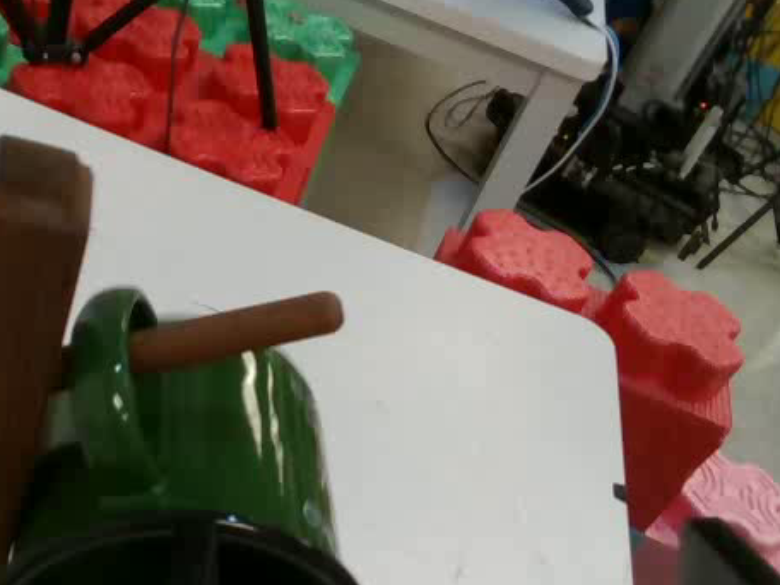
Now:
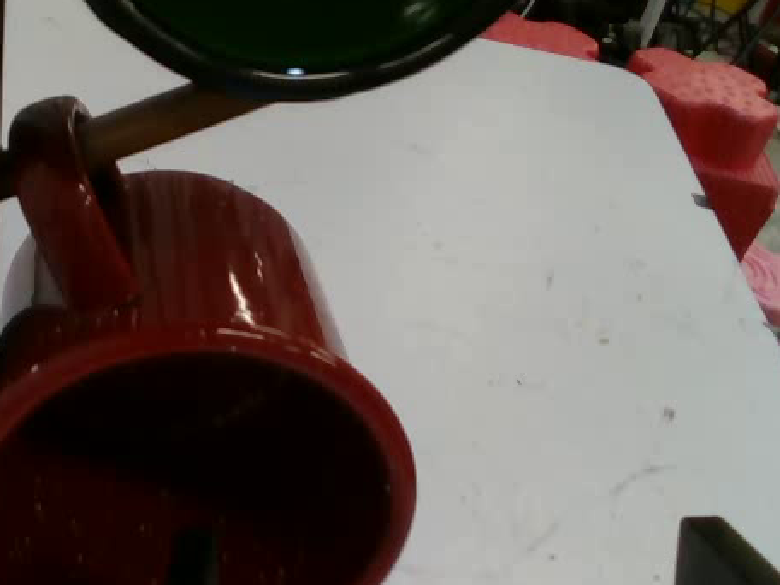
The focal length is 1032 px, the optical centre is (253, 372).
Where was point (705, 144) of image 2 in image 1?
[668, 376]
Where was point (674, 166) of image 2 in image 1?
[607, 447]
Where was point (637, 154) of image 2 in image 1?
[577, 430]
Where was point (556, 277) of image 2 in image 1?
[466, 571]
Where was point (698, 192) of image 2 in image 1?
[620, 481]
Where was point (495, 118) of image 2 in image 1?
[460, 375]
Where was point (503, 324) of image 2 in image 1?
out of view
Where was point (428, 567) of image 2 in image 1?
out of view
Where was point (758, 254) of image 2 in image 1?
[715, 460]
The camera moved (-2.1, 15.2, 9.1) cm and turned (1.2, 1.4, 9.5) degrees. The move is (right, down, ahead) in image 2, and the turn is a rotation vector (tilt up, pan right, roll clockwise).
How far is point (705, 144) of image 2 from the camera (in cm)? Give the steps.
Same point in image 1: (668, 376)
Lens distortion: small
Without the rotation = (668, 376) rotated by (-1.2, -1.4, -9.5) degrees = (636, 332)
Disparity in y = 332 - 144 = 188 px
Pixels from centre = 332 - 372 = -40 px
Depth = (focal length * move down - pixels from centre * move ahead) / disparity = (1032 * 15.2 - (-40) * 9.1) / 188 = (15686.4 - (-364)) / 188 = 16050.4 / 188 = 85.4 cm
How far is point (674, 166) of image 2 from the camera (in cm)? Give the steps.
Same point in image 1: (607, 447)
Lens distortion: small
Without the rotation = (607, 447) rotated by (-1.2, -1.4, -9.5) degrees = (589, 411)
Disparity in y = 411 - 166 = 245 px
Pixels from centre = 411 - 372 = 39 px
Depth = (focal length * move down - pixels from centre * move ahead) / disparity = (1032 * 15.2 - 39 * 9.1) / 245 = (15686.4 - 354.9) / 245 = 15331.5 / 245 = 62.6 cm
